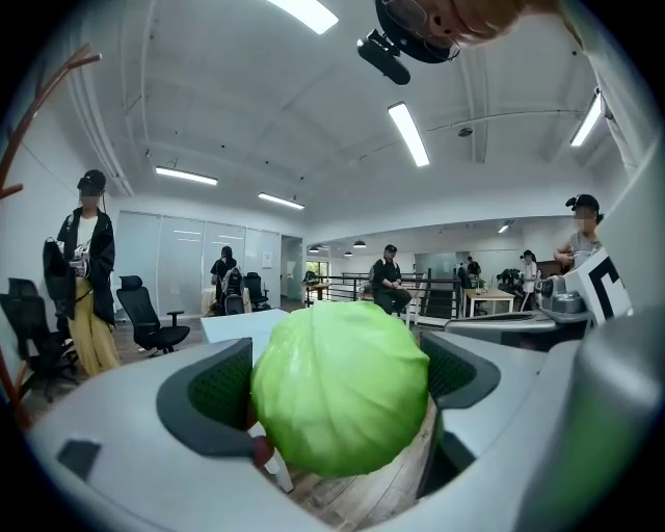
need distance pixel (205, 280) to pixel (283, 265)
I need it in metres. Close to 2.76 m.
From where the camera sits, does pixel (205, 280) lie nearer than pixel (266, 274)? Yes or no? Yes.
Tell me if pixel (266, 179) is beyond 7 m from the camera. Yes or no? No.
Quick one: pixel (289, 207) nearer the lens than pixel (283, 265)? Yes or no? Yes.
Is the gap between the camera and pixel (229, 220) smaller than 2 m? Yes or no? No.
